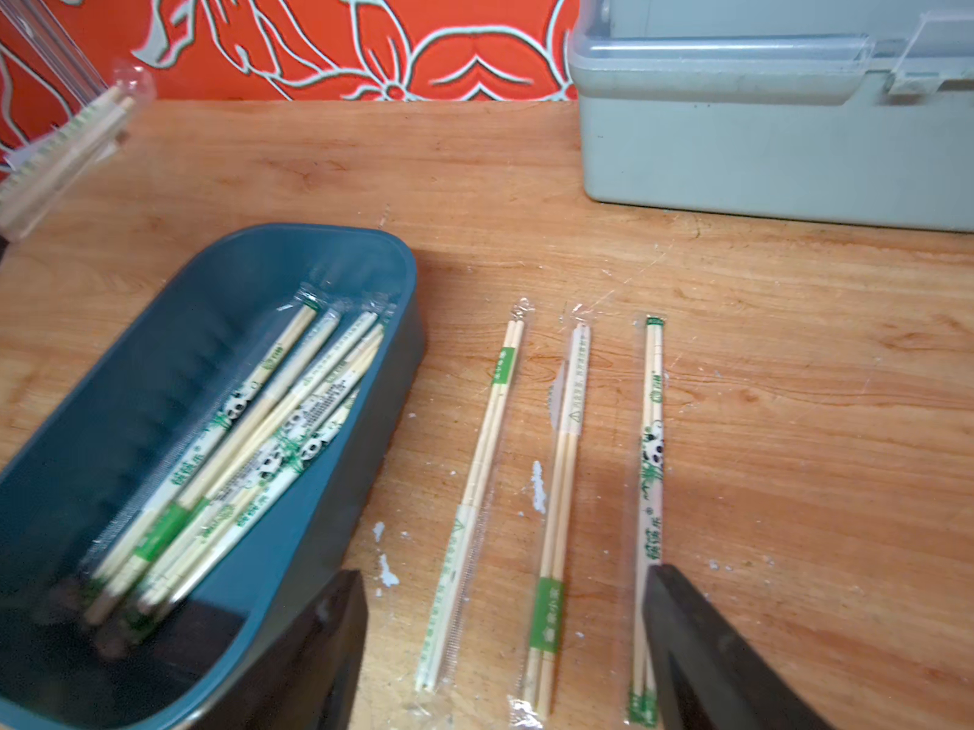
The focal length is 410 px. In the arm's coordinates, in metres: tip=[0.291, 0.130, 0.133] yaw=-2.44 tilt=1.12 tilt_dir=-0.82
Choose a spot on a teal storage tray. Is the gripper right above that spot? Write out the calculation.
Teal storage tray: pixel (24, 670)
Spot straight below the gripper: (533, 641)
Offset right in the image ≈ -0.210 m
Offset up in the image ≈ -0.013 m
Image right, in the arm's axes = (cos(yaw), sin(yaw)) = (cos(-2.44), sin(-2.44)) = (-0.764, -0.645)
Image up, in the arm's axes = (-sin(yaw), cos(yaw)) = (0.645, -0.764)
Move = offset right × image right + offset up × image up = -0.210 × (-0.764, -0.645) + (-0.013) × (0.645, -0.764) = (0.152, 0.145) m
Target = tip + move = (0.291, 0.130) + (0.152, 0.145) = (0.443, 0.275) m
Length of the move = √(0.152² + 0.145²) = 0.210 m
Lined up (within 0.02 m)? 0.210 ≥ 0.02, so no
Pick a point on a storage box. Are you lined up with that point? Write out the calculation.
Storage box: pixel (884, 112)
Spot straight below the gripper: (533, 641)
Offset right in the image ≈ 0.215 m
Offset up in the image ≈ 0.230 m
Image right, in the arm's axes = (cos(yaw), sin(yaw)) = (cos(-2.44), sin(-2.44)) = (-0.764, -0.645)
Image up, in the arm's axes = (-sin(yaw), cos(yaw)) = (0.645, -0.764)
Move = offset right × image right + offset up × image up = 0.215 × (-0.764, -0.645) + 0.230 × (0.645, -0.764) = (-0.016, -0.314) m
Target = tip + move = (0.291, 0.130) + (-0.016, -0.314) = (0.275, -0.184) m
Length of the move = √((-0.016)² + (-0.314)²) = 0.314 m
Lined up (within 0.02 m)? 0.314 ≥ 0.02, so no
